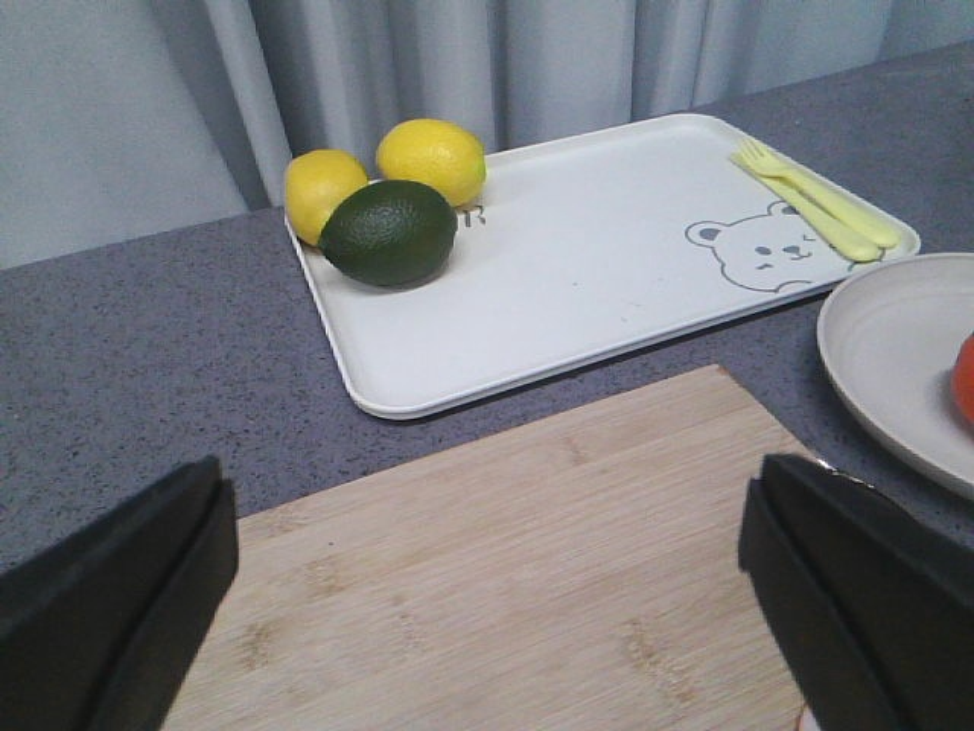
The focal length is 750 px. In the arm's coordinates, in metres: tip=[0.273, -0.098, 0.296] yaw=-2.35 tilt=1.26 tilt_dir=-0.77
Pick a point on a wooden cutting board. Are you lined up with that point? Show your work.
Wooden cutting board: at (502, 577)
Going straight down, the gripper lands: below the image
Error right in the image: about 0.008 m
Error up in the image: about 0.104 m
Image right, in the arm's axes = (cos(yaw), sin(yaw)) = (cos(-2.35), sin(-2.35)) = (-0.703, -0.711)
Image up, in the arm's axes = (-sin(yaw), cos(yaw)) = (0.711, -0.703)
Move = error right * image right + error up * image up = 0.008 * (-0.703, -0.711) + 0.104 * (0.711, -0.703) = (0.068, -0.079) m
Goal = tip + move = (0.273, -0.098) + (0.068, -0.079) = (0.341, -0.177) m
Length of the move = sqrt(0.068^2 + (-0.079)^2) = 0.104 m
Lined up (within 0.02 m)? 0.104 >= 0.02, so no
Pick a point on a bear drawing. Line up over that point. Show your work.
Bear drawing: at (749, 253)
Going straight down, the gripper lands: below the image
Error right in the image: about 0.176 m
Error up in the image: about 0.351 m
Image right, in the arm's axes = (cos(yaw), sin(yaw)) = (cos(-2.35), sin(-2.35)) = (-0.703, -0.711)
Image up, in the arm's axes = (-sin(yaw), cos(yaw)) = (0.711, -0.703)
Move = error right * image right + error up * image up = 0.176 * (-0.703, -0.711) + 0.351 * (0.711, -0.703) = (0.126, -0.372) m
Goal = tip + move = (0.273, -0.098) + (0.126, -0.372) = (0.399, -0.470) m
Length of the move = sqrt(0.126^2 + (-0.372)^2) = 0.393 m
Already lined up (within 0.02 m)? 0.393 >= 0.02, so no
